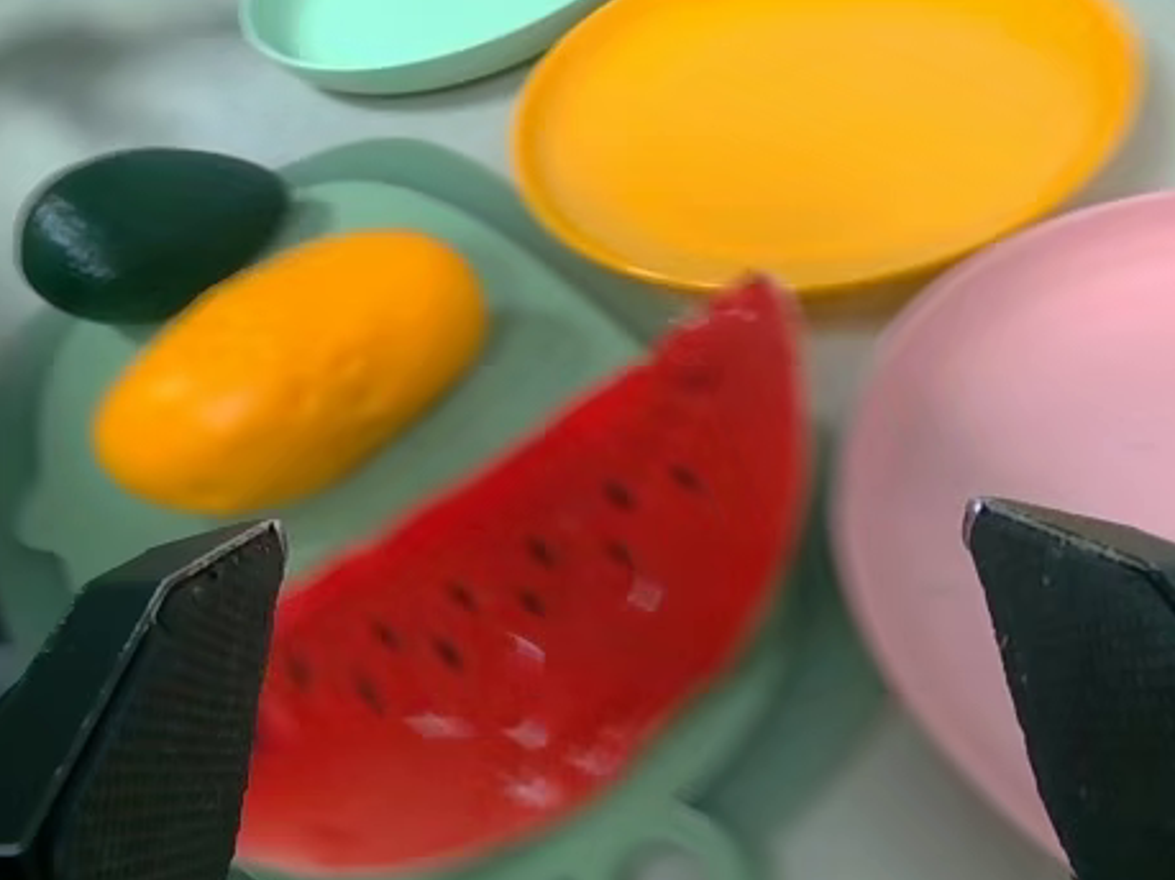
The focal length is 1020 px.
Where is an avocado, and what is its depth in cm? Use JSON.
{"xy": [126, 234], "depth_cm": 32.4}
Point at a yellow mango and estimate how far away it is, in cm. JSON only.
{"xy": [293, 372], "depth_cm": 25.8}
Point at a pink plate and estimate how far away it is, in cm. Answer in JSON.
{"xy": [1145, 361], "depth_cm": 25.0}
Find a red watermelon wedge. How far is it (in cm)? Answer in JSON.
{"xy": [479, 666], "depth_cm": 18.9}
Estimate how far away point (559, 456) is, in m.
0.19
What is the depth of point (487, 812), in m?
0.20
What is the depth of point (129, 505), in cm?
31.2
